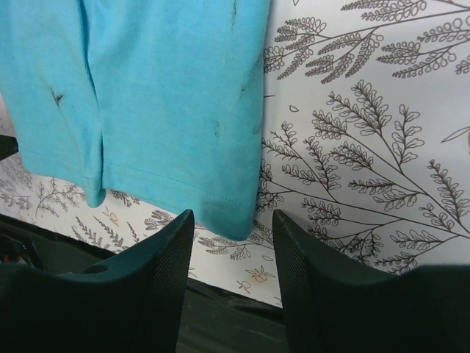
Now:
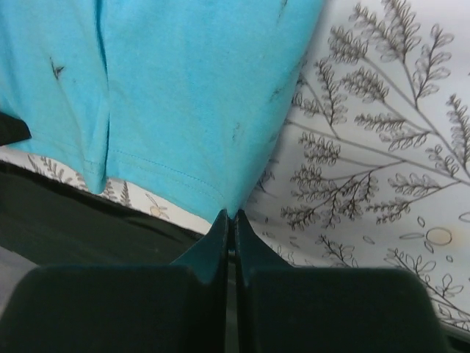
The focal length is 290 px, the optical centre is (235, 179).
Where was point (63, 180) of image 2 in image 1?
[102, 246]
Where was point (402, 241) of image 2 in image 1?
hidden
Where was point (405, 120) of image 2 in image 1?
[394, 184]
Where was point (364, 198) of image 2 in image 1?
[372, 254]
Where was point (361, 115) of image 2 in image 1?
[354, 181]
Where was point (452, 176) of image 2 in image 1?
[451, 231]
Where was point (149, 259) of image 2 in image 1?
[184, 315]
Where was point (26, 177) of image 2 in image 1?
[71, 244]
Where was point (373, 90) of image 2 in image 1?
[360, 160]
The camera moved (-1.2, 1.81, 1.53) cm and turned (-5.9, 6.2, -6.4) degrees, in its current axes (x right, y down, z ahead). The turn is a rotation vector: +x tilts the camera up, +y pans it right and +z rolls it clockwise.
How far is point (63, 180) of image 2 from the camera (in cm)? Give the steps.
In image 1: (102, 246)
Lens distortion: small
Corrected for the turn = (102, 246) rotated by (5.9, -6.2, 6.4) degrees = (59, 201)
Disparity in y = 201 - 180 = 21 px
Pixels from centre = 201 - 179 = 22 px
Depth = (focal length · move down - pixels from centre · move ahead) / disparity = (290 · 1.81 - 22 · 1.53) / 21 = (524.9 - 33.66) / 21 = 491.24 / 21 = 23.4 cm
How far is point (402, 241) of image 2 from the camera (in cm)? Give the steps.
In image 1: hidden, so can't triangulate
Depth by eye ≈ 12.9 cm
